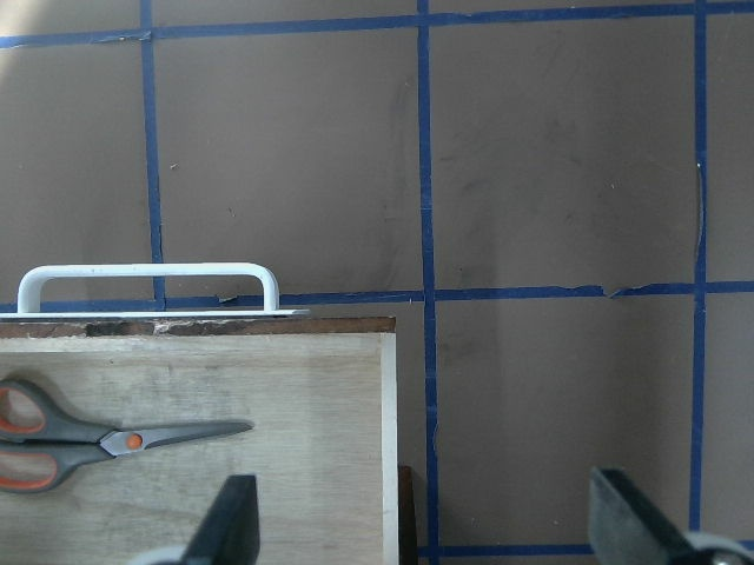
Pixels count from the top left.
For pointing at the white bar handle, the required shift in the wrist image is up.
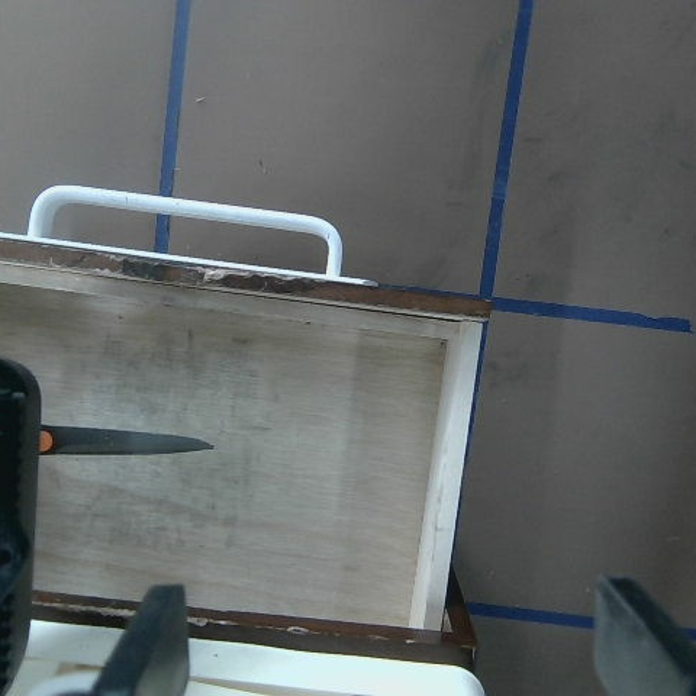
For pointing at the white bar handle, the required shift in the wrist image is up.
